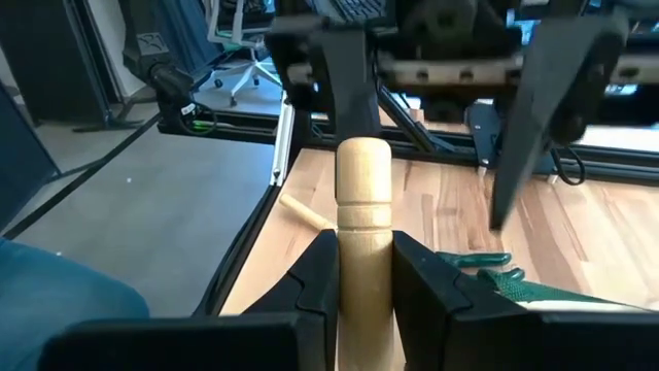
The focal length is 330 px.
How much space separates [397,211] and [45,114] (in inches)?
114.40

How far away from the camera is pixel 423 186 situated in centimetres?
52.3

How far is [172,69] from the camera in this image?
0.57 metres

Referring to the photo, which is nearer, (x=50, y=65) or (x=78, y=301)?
(x=78, y=301)

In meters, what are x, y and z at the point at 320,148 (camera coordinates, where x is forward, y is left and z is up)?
(0.598, 0.027, 0.067)

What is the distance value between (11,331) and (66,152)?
82.22 inches

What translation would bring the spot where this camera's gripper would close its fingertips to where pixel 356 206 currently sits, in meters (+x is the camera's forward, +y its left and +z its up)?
(-0.012, 0.004, 0.013)

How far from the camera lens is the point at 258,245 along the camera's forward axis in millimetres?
431

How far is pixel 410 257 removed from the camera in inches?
3.26

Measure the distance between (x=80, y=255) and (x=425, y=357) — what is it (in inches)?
73.17

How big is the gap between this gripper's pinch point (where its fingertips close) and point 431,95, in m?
0.10

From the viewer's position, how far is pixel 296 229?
45.2 cm

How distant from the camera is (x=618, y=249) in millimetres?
425

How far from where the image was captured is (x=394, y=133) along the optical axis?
0.61 meters

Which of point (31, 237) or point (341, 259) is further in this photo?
point (31, 237)

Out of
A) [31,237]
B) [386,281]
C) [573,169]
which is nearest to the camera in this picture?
[386,281]

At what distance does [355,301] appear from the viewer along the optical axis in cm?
9.4

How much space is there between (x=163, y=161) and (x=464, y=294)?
227.1 cm

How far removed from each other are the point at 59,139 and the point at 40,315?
2.26m

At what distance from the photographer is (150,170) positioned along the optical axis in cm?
197.5

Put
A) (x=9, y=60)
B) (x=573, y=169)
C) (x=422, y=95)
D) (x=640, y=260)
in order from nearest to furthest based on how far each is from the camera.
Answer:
1. (x=422, y=95)
2. (x=640, y=260)
3. (x=573, y=169)
4. (x=9, y=60)

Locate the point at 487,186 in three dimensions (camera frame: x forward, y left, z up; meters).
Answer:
(0.523, -0.238, 0.001)

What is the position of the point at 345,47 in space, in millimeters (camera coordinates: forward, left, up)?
(149, -4, 62)

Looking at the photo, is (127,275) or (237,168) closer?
(127,275)

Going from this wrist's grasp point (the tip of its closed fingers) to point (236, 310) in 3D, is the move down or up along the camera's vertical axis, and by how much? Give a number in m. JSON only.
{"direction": "down", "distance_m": 0.117}

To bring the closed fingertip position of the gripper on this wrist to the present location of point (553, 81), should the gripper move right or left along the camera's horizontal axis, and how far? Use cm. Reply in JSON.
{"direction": "right", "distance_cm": 6.8}
